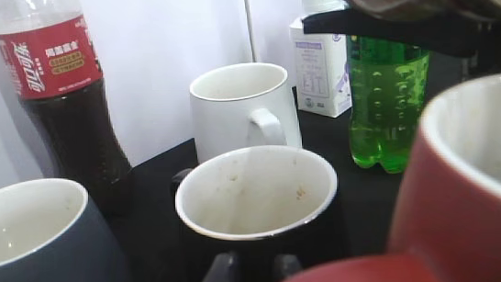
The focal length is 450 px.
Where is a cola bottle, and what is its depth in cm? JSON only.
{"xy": [66, 99], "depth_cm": 30.9}
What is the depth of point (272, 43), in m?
0.525
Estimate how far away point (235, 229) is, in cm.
25.8
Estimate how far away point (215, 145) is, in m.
0.343
